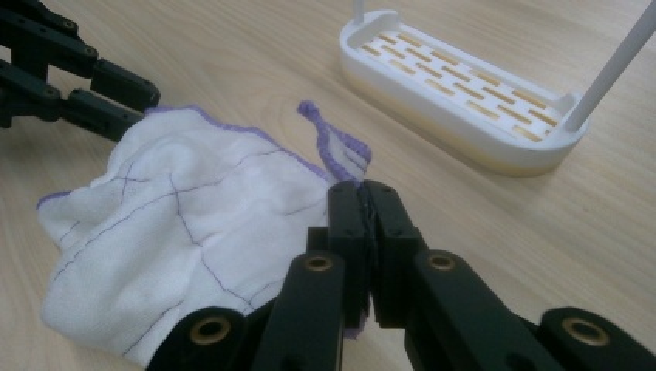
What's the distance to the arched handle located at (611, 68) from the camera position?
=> 147mm
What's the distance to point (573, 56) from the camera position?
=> 247mm
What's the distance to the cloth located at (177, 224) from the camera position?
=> 140mm
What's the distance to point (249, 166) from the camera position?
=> 170mm
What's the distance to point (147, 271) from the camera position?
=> 127mm
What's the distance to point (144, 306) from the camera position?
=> 119mm
